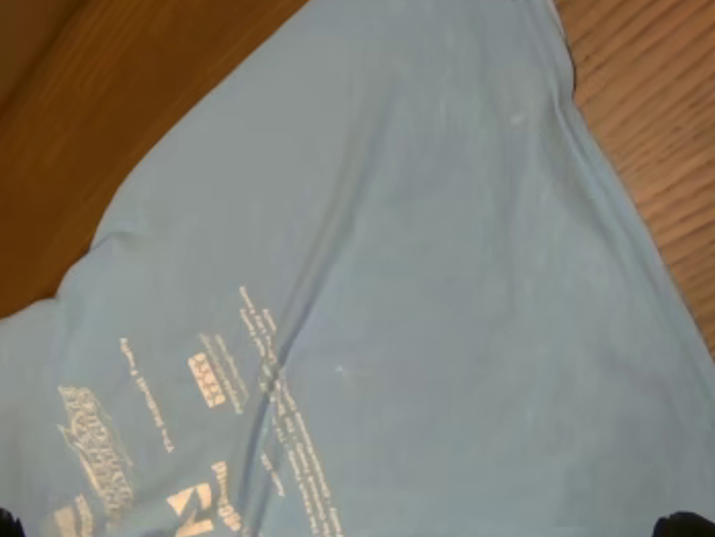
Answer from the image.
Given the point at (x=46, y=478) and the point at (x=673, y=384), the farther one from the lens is the point at (x=46, y=478).
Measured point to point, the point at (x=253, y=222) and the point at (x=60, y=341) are 0.222 m apart.
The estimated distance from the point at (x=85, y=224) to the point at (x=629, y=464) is 0.438 m.
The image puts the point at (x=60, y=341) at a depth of 0.556 m.
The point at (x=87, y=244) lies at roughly 0.541 m from the camera.
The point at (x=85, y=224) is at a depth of 0.541 m.
